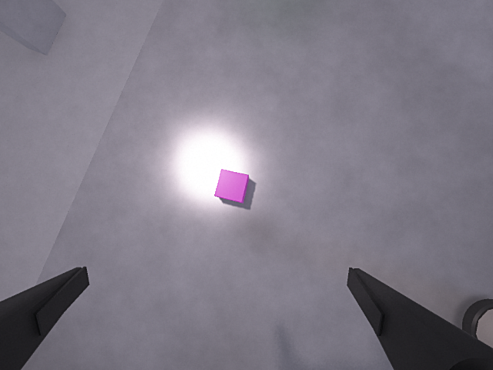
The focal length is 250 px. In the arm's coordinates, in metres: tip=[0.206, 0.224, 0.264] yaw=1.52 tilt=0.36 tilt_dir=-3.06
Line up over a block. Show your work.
Block: pixel (232, 186)
Going straight down, the gripper lands at: (247, 225)
Error right in the image ≈ -0.022 m
Error up in the image ≈ 0.063 m
Image right, in the arm's axes = (cos(yaw), sin(yaw)) = (cos(1.52), sin(1.52)) = (0.051, 0.999)
Image up, in the arm's axes = (-sin(yaw), cos(yaw)) = (-0.999, 0.051)
Move = error right * image right + error up * image up = -0.022 * (0.051, 0.999) + 0.063 * (-0.999, 0.051) = (-0.064, -0.019) m
Target = tip + move = (0.206, 0.224) + (-0.064, -0.019) = (0.142, 0.205) m
Distance to move = sqrt((-0.064)^2 + (-0.019)^2) = 0.067 m
Lined up before moving (within 0.02 m)? 0.067 >= 0.02, so no
